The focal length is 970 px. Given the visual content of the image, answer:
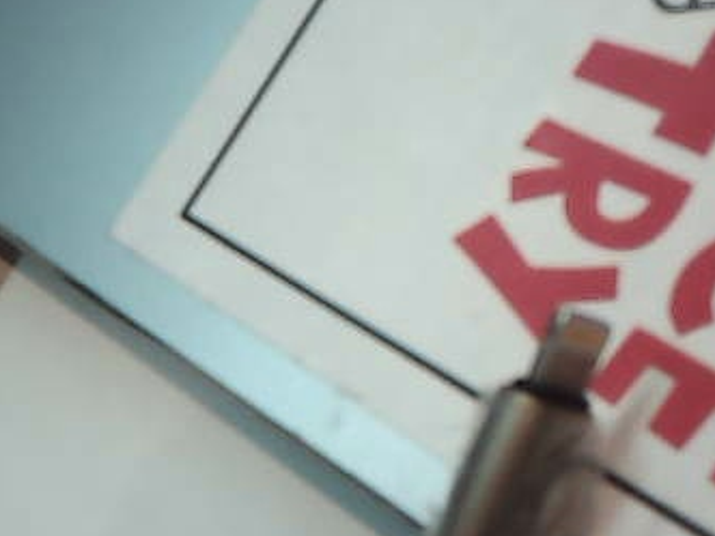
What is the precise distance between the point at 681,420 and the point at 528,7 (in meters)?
0.049

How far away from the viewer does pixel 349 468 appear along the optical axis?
0.101m

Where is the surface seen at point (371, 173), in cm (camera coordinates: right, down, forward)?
(0.2, -1.1, 11.3)

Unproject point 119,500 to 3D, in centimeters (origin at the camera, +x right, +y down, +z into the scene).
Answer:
(-3.3, 3.3, 13.4)

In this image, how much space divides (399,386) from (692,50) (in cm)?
4.4

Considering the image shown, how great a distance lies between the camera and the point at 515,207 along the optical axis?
0.343ft

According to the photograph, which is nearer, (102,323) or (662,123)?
(662,123)

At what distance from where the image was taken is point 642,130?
0.336ft

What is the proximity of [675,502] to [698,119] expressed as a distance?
0.037 meters

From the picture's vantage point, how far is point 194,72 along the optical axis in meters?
0.129

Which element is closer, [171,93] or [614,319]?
[614,319]

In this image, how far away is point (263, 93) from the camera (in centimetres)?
12.3

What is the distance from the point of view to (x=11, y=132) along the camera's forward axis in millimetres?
139

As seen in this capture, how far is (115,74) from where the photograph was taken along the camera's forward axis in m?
0.135

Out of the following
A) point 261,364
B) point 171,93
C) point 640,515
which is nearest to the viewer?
point 640,515

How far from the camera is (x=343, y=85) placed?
0.389ft

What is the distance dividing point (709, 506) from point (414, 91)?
0.055 m

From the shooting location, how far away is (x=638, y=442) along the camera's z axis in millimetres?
91

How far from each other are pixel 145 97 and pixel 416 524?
0.068m

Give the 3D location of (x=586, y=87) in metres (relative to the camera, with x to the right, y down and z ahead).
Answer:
(0.024, -0.019, 0.106)

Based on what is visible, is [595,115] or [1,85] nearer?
[595,115]

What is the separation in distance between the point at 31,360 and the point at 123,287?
0.038m

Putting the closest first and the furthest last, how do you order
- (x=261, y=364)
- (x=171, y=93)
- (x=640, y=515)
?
(x=640, y=515), (x=261, y=364), (x=171, y=93)
